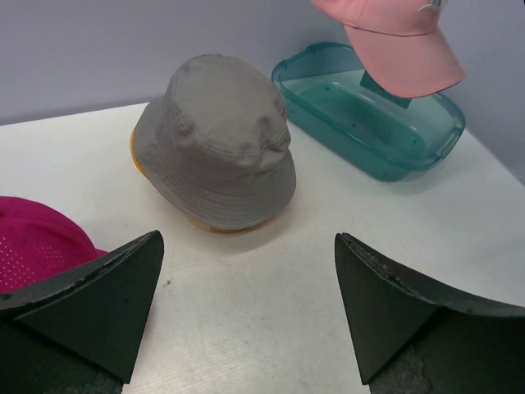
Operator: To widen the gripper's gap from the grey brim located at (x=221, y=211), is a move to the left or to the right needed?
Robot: right
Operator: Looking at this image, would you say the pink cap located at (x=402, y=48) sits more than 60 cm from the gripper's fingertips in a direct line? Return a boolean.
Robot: False
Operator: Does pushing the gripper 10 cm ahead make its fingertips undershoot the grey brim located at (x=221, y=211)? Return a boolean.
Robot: True
